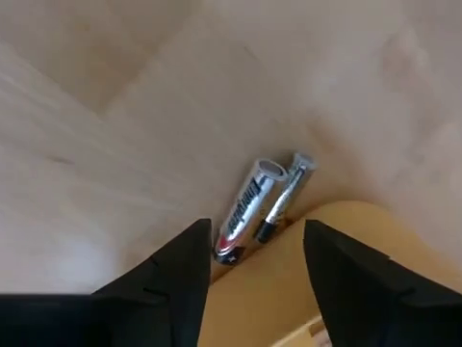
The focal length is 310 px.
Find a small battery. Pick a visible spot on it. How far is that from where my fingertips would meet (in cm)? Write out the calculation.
Where the fingertips would meet: pixel (261, 227), depth ≈ 10.9 cm
Small battery: pixel (262, 186), depth ≈ 11.7 cm
Ahead = object depth − fingertip depth = 11.7 − 10.9 = 0.8 cm
Right of the fingertips ≈ 0.1 cm
Down from the fingertips ≈ -1.4 cm
Distance = √(ahead² + right² + down²) = √(0.8² + 0.1² + (-1.4)²) = 1.6 cm
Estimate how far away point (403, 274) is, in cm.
6.7
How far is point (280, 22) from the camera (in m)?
0.09
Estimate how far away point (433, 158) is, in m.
0.14
